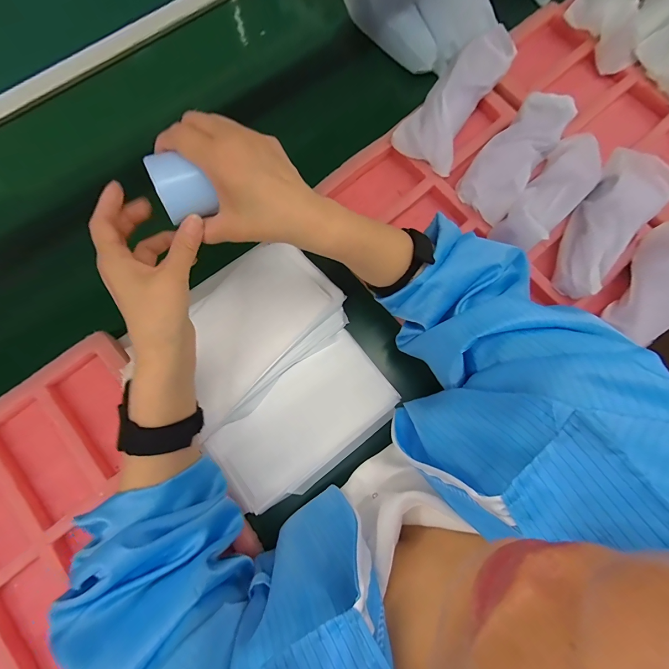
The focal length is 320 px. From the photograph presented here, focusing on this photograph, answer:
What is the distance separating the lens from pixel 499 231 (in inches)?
16.20

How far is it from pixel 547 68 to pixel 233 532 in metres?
0.73

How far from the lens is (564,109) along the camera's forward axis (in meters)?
0.40

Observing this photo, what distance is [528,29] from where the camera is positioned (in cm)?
52.9

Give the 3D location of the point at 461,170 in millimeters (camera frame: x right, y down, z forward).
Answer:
(175, -226, 446)

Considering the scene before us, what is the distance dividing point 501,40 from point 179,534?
0.65m

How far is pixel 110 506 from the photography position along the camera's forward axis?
0.26m

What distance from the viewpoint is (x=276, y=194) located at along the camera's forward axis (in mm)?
256

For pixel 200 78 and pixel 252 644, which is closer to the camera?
pixel 252 644

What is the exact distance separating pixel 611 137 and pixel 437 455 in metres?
0.60

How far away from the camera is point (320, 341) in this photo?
428 mm

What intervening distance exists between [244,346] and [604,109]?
655 mm

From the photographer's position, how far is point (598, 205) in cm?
39.8

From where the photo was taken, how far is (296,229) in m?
0.27

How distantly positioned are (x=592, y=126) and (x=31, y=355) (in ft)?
5.22

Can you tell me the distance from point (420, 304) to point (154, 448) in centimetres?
27.9

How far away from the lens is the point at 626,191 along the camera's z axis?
386mm

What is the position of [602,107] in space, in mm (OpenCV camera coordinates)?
(418, -354, 507)

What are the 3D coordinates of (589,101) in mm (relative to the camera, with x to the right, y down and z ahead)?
(402, -367, 511)

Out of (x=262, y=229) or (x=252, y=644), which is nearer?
(x=252, y=644)

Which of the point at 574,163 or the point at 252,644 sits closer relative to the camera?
the point at 252,644

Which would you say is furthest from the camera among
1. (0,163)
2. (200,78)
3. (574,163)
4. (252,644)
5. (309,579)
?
(0,163)

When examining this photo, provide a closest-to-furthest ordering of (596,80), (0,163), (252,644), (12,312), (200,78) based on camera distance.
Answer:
(252,644), (596,80), (12,312), (200,78), (0,163)
